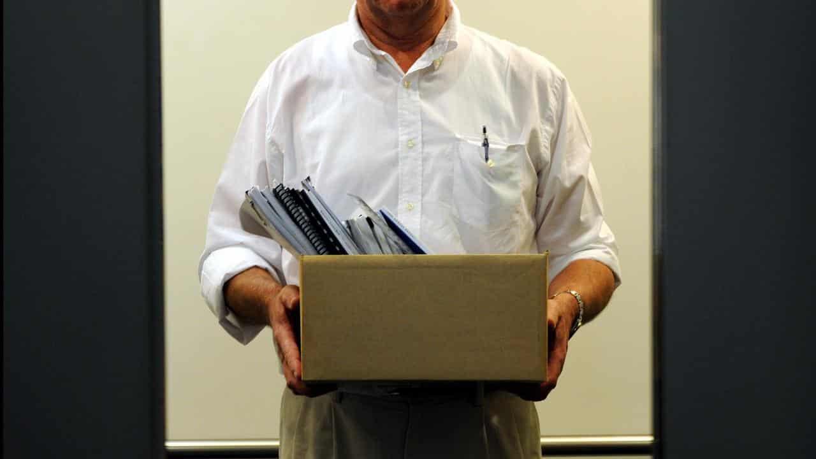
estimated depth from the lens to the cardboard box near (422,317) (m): 2.2
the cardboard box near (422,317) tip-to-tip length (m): 0.4
